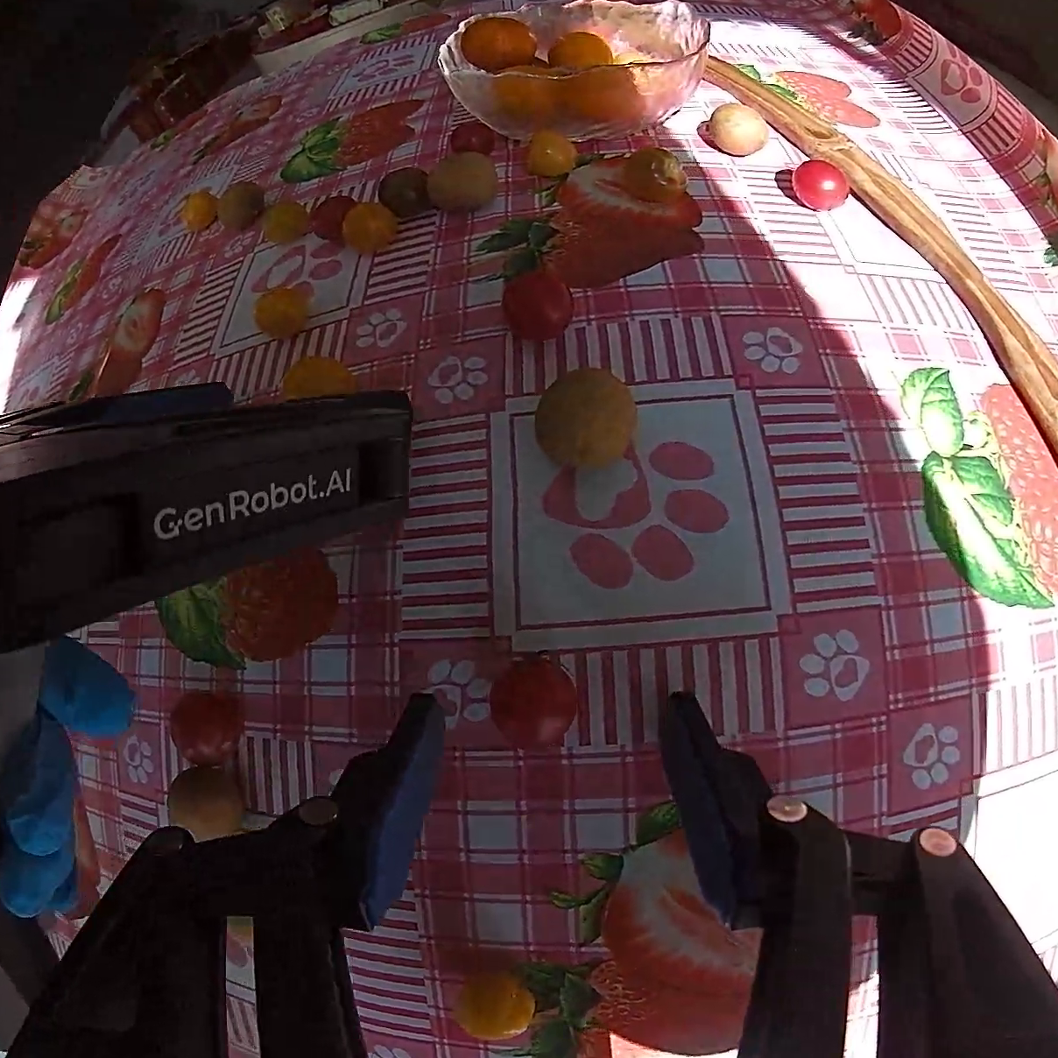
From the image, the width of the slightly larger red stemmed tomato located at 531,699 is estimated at 2.0 cm.
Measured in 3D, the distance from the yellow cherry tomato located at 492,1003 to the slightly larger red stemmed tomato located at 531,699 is 7.9 cm.
